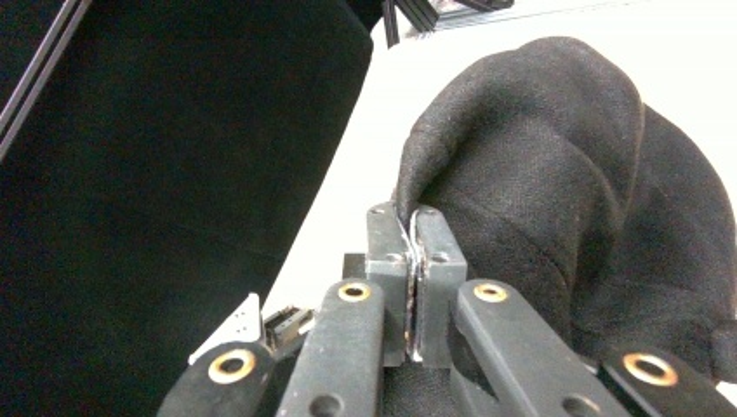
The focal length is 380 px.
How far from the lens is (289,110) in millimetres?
1370

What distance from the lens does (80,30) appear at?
3.066 feet

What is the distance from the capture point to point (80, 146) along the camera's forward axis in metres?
0.991

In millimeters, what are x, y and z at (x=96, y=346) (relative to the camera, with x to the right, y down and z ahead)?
(-838, 428, 1157)

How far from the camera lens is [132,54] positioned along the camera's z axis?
3.333 feet

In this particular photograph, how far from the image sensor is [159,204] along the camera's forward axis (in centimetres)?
114.8

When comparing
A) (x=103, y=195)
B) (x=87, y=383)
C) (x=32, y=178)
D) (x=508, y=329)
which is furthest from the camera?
(x=87, y=383)

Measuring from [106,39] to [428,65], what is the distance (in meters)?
0.877

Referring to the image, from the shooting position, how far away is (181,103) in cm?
112.4

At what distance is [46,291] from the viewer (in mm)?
1031

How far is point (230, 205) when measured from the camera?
129.3cm

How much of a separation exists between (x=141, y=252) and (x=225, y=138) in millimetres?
438

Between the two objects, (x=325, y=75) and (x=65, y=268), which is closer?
(x=65, y=268)

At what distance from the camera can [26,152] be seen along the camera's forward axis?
3.029 feet

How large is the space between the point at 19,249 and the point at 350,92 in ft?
3.855

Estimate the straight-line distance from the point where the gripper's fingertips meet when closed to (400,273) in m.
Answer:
0.031

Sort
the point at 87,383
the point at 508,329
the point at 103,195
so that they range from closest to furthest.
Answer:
the point at 508,329 → the point at 103,195 → the point at 87,383

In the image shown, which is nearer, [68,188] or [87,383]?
[68,188]

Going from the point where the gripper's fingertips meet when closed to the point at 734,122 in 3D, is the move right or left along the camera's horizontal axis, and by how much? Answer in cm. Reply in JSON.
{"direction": "right", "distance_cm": 31.2}

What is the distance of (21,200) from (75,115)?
0.819 feet

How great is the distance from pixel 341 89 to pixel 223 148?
0.552 meters

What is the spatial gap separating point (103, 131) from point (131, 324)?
1.992 ft

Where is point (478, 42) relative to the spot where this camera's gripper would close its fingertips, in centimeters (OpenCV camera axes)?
(15.7, -25.5, 45.1)

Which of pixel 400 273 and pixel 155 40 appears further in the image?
pixel 155 40

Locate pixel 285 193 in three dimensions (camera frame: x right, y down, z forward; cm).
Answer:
(-31.0, -5.5, 143.2)

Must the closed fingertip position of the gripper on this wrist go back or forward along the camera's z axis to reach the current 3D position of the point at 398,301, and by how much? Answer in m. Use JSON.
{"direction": "back", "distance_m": 0.028}

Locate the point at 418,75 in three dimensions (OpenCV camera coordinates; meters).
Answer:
(0.083, -0.221, 0.627)
